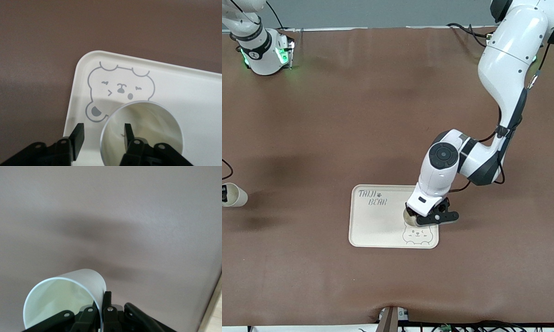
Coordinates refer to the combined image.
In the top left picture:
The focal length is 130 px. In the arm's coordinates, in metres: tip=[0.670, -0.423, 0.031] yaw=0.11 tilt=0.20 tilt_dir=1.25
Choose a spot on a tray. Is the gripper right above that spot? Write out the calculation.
Tray: at (194, 86)
Where the gripper would land: (103, 135)
Error right in the image ≈ 0.146 m
Error up in the image ≈ 0.060 m
Image right, in the arm's axes = (cos(yaw), sin(yaw)) = (cos(0.11), sin(0.11)) = (0.994, 0.110)
Image up, in the arm's axes = (-sin(yaw), cos(yaw)) = (-0.110, 0.994)
Move = error right * image right + error up * image up = 0.146 * (0.994, 0.110) + 0.060 * (-0.110, 0.994) = (0.139, 0.076) m
Goal = tip + move = (0.670, -0.423) + (0.139, 0.076) = (0.809, -0.347) m
Length of the move = sqrt(0.139^2 + 0.076^2) = 0.158 m
Lined up (within 0.02 m)? 0.158 >= 0.02, so no
